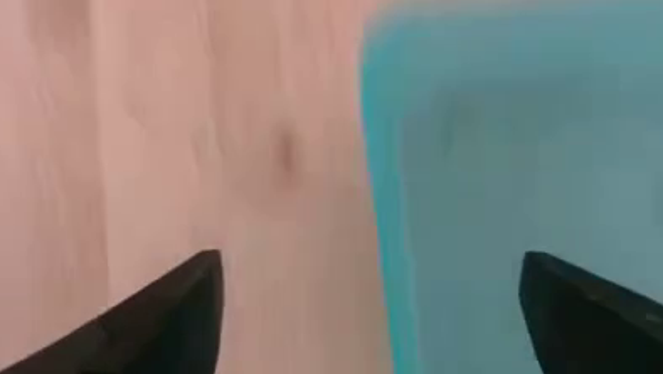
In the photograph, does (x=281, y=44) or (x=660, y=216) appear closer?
(x=660, y=216)

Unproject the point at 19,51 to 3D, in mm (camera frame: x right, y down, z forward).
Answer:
(-140, -61, 240)

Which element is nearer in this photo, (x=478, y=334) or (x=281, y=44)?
(x=478, y=334)

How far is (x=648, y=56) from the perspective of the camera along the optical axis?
0.21 m

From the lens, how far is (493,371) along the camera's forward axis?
19.9 centimetres

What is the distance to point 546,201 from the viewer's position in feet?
0.68

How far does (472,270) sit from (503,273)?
0.01 m

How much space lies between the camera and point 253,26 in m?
0.23

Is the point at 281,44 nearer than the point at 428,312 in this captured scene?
No

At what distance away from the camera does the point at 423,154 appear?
8.41 inches

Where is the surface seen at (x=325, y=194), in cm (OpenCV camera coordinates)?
(-0.2, 0.3, 21.6)

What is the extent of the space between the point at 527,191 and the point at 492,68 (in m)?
0.05

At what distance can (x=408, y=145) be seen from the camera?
0.21 metres

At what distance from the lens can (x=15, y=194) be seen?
0.23 meters

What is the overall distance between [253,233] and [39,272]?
0.305 ft

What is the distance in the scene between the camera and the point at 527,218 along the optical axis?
0.675 feet

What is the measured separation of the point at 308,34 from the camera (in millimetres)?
225

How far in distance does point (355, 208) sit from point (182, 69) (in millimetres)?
94

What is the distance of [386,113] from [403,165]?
0.073ft

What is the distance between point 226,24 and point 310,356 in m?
0.14

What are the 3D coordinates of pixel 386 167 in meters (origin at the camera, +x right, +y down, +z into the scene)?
(0.021, -0.008, 0.214)
